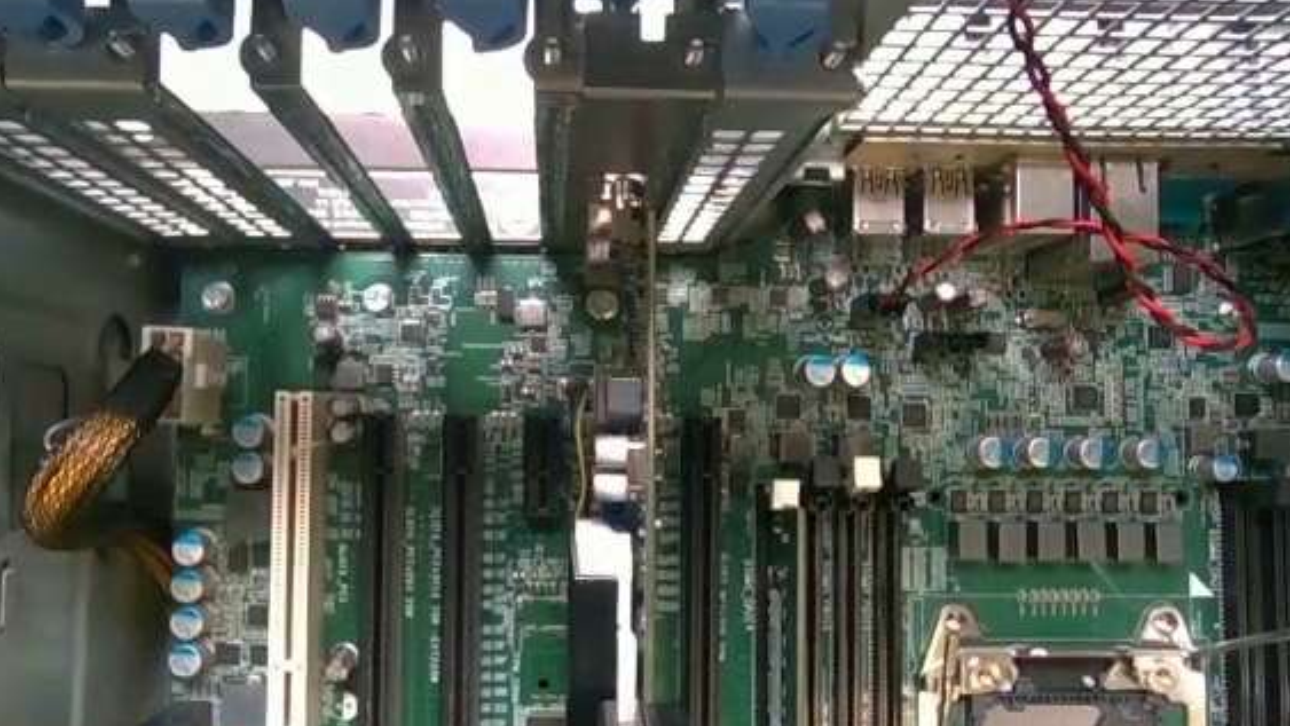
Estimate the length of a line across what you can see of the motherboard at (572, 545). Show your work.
Actual size: about 27.8 cm
Endpoints: (178, 525), (1235, 580)
Size in the image = sqrt((1235 - 178)^2 + (580 - 525)^2) = 1058 px
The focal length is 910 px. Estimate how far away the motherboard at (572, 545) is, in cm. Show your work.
Depth = focal length * actual size / size in the image = 910 * 27.8 / 1058 = 23.9 cm
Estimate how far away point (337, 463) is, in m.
0.234
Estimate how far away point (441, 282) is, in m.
0.239
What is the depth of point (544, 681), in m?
0.232
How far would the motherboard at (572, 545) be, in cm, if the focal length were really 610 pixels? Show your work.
Depth = focal length * actual size / size in the image = 610 * 27.8 / 1058 = 16.0 cm
